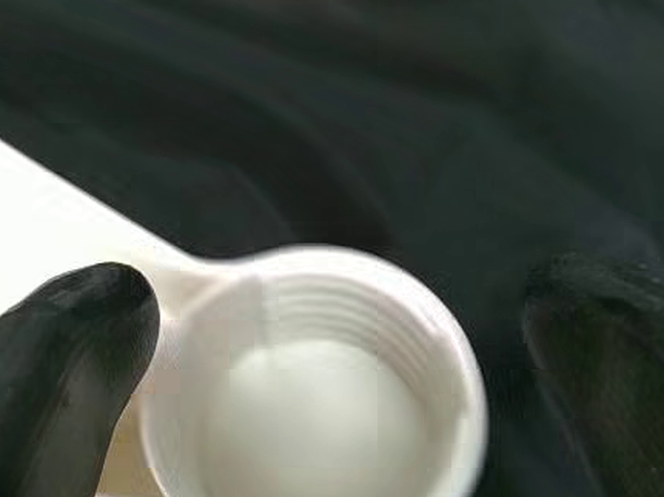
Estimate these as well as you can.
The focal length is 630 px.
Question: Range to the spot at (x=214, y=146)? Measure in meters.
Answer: About 0.164 meters.

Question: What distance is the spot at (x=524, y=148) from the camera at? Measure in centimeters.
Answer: About 16.1 centimeters.

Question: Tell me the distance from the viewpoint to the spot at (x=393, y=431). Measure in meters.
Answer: About 0.113 meters.

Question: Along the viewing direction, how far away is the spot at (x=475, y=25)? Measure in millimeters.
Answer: About 184 millimeters.

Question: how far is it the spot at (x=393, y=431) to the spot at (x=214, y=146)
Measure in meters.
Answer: About 0.089 meters.

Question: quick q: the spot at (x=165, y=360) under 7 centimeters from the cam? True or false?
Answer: False.

